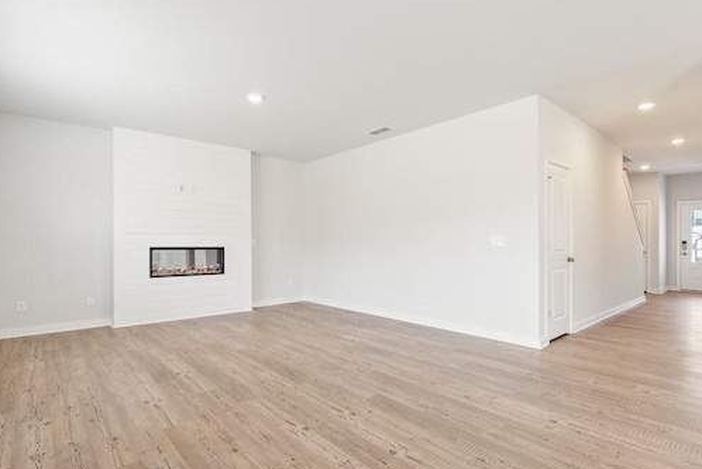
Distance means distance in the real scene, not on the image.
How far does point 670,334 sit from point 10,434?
6.53m

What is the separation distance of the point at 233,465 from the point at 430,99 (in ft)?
12.9

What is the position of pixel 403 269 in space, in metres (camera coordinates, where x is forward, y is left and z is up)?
(5.64, -0.78, -0.54)

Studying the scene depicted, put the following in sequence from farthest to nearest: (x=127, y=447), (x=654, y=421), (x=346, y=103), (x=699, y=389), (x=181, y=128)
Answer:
(x=181, y=128) → (x=346, y=103) → (x=699, y=389) → (x=654, y=421) → (x=127, y=447)

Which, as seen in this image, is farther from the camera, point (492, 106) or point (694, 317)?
point (694, 317)

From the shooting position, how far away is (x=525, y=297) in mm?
4236

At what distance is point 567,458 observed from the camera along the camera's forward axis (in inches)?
78.6

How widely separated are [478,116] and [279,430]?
413cm

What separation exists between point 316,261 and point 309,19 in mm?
5015

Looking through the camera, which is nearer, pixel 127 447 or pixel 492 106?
pixel 127 447

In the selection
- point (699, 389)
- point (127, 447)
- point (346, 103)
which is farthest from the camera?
point (346, 103)

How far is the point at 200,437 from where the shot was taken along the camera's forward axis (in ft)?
7.15

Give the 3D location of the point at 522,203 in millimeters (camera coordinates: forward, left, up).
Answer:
(4300, -1920, 339)

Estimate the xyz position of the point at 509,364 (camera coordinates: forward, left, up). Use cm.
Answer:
(356, -150, -124)

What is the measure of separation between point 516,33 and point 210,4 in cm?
225

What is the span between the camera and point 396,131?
18.2 ft

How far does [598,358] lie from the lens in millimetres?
3750

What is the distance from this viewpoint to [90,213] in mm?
5101

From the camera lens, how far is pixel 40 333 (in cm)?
467

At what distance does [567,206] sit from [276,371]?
3980mm

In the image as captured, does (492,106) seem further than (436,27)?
Yes

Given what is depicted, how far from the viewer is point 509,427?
233cm

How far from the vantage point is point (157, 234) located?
545cm
